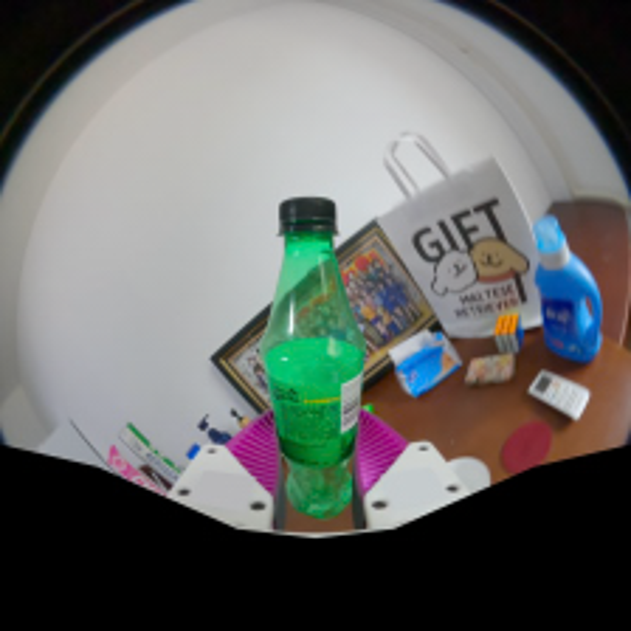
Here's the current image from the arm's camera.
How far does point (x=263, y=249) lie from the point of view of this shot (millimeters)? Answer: 662 millimeters or so.
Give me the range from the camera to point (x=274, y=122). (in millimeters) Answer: Looks like 575 millimeters.
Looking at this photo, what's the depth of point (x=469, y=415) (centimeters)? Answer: About 35.8 centimeters.
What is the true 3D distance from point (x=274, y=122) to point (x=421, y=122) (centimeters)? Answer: I get 49.2 centimeters.
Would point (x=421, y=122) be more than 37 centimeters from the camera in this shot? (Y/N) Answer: Y
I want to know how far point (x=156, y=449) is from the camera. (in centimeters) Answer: I'd say 51.7 centimeters.
